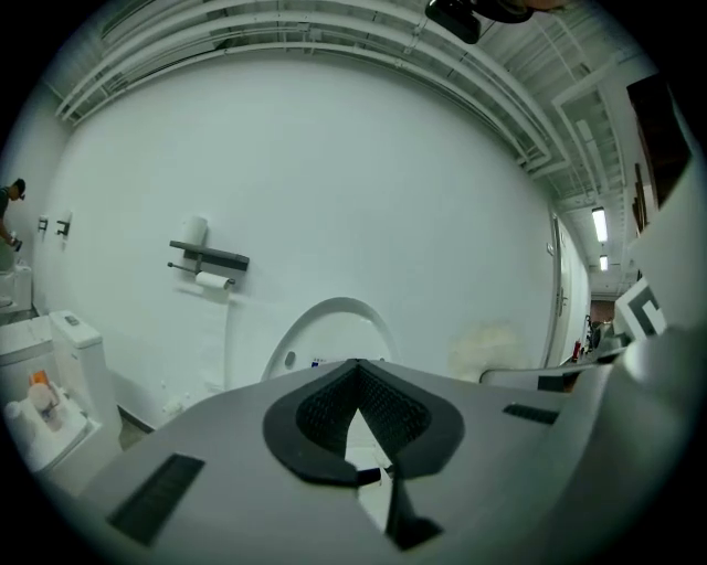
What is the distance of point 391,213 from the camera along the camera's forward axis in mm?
652

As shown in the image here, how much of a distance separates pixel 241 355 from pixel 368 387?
0.629 meters

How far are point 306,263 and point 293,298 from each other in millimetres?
133

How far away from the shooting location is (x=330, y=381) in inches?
3.13

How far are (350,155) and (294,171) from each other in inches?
10.01

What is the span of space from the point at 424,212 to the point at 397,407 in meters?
0.780

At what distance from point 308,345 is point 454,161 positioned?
3.810 ft

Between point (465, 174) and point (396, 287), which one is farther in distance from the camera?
point (465, 174)

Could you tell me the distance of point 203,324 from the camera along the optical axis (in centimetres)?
43.2

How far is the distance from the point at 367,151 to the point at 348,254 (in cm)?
49.4

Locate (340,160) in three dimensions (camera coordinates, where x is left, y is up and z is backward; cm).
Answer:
(6.3, 51.1, -61.3)

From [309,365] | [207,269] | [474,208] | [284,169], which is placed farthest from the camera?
[474,208]

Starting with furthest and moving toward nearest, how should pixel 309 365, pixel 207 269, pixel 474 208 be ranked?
pixel 474 208, pixel 207 269, pixel 309 365

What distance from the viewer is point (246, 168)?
0.529 meters

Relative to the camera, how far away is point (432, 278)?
68.3 centimetres

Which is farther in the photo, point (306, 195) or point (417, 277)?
point (417, 277)

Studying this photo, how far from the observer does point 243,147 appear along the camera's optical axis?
0.524 meters

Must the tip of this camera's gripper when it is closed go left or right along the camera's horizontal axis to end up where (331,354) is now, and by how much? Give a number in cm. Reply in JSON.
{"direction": "left", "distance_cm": 7.2}

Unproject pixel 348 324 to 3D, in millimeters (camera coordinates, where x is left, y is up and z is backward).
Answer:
(20, -125, -464)

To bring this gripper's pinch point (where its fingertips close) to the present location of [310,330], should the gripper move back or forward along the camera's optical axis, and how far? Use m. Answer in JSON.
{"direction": "forward", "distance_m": 0.316}

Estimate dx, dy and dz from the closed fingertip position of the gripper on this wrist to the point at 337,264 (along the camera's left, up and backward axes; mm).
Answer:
(74, 115, -488)

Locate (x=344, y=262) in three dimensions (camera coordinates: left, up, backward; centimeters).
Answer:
(4.2, 7.0, -60.3)

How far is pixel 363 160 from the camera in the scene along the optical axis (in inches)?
25.03

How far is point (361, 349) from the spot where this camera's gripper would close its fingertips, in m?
0.375

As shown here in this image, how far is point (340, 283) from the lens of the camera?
59.8 centimetres

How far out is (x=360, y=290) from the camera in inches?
24.12
